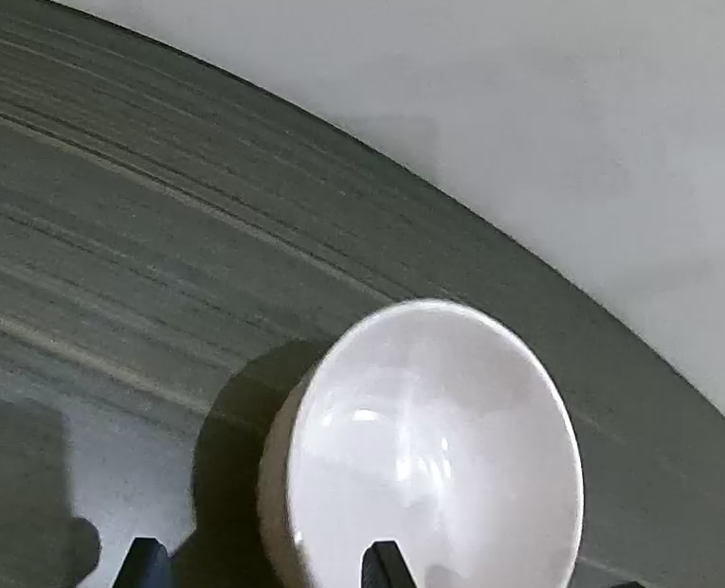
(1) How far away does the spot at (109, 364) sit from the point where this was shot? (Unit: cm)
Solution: 17 cm
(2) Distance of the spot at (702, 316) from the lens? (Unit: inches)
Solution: 12 in
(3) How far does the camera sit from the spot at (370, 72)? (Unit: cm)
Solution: 23 cm
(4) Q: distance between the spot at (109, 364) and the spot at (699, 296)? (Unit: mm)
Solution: 297 mm
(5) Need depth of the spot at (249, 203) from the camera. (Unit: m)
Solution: 0.22 m
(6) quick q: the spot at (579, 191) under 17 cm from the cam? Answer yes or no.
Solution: No
